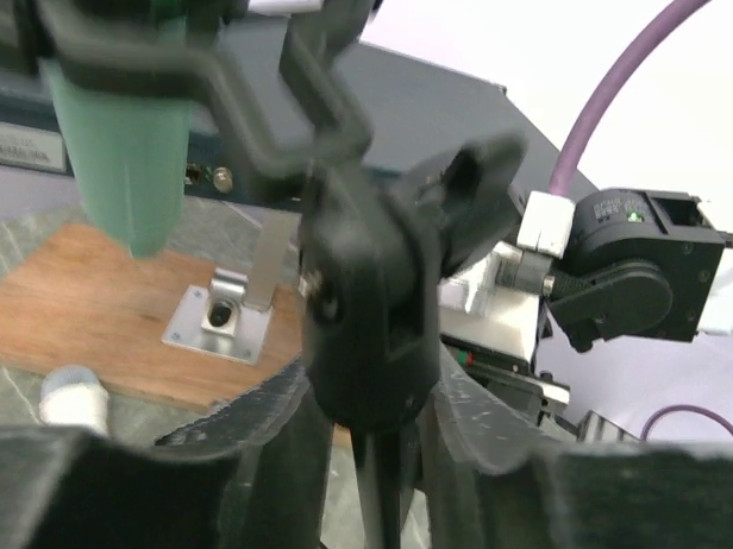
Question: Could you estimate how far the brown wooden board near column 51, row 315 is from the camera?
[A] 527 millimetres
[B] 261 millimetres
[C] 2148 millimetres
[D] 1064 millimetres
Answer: [A] 527 millimetres

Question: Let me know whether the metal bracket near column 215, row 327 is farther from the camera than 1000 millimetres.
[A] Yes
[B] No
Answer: [B] No

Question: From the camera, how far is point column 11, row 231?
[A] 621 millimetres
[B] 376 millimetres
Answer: [A] 621 millimetres

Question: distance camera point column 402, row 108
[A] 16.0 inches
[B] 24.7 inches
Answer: [A] 16.0 inches

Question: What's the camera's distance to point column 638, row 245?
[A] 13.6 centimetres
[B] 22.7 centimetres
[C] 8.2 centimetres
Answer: [B] 22.7 centimetres

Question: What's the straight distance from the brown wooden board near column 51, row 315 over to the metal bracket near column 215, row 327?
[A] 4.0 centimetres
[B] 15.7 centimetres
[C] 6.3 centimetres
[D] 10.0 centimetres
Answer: [B] 15.7 centimetres

